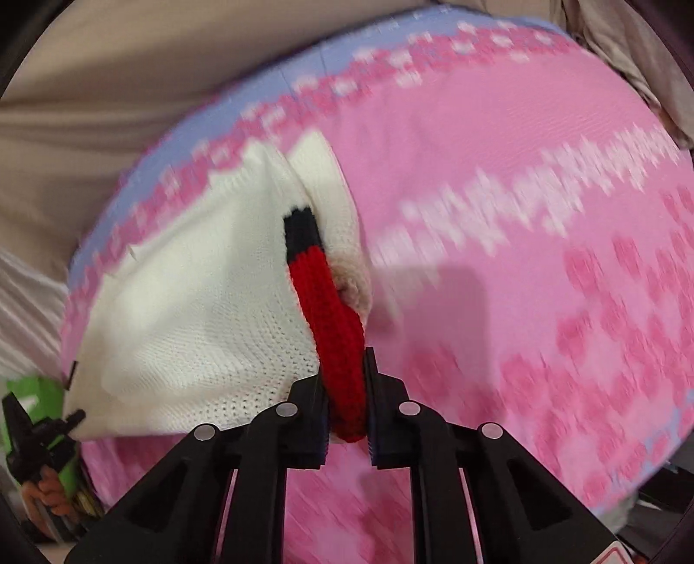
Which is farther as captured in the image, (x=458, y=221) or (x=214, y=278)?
(x=214, y=278)

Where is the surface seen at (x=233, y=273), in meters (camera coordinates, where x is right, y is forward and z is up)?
(-0.092, 0.203, 0.015)

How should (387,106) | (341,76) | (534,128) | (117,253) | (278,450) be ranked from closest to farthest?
1. (278,450)
2. (534,128)
3. (387,106)
4. (341,76)
5. (117,253)

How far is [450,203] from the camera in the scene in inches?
6.63

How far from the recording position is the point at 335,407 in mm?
89

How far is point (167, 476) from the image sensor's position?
46mm

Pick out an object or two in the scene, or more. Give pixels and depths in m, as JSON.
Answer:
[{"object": "sweater", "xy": [200, 313], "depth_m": 0.202}, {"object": "pink sheet", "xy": [542, 282], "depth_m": 0.134}]

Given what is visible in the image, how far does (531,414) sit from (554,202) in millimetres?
143

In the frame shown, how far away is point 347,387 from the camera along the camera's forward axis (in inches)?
3.65

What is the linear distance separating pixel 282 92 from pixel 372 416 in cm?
38.3

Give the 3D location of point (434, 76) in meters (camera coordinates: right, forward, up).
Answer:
(0.095, 0.210, 0.234)

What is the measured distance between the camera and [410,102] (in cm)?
20.7

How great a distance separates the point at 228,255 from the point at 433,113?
0.727 feet

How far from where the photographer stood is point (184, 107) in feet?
1.304

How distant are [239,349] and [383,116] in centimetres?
23.7

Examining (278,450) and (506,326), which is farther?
(506,326)

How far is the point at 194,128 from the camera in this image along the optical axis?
0.352 meters

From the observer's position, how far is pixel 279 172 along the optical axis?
0.706ft
